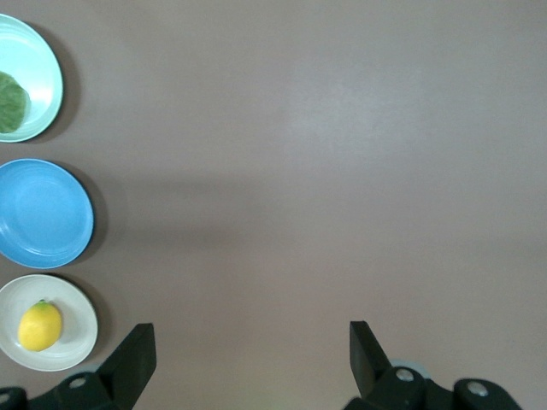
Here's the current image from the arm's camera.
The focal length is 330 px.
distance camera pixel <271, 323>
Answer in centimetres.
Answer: 63.8 centimeters.
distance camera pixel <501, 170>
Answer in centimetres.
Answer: 57.6 centimeters.
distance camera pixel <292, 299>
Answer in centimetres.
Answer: 62.8 centimeters.
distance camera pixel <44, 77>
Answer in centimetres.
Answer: 55.4 centimeters.
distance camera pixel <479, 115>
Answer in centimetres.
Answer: 55.9 centimeters.
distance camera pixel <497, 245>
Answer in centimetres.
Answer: 60.1 centimeters.
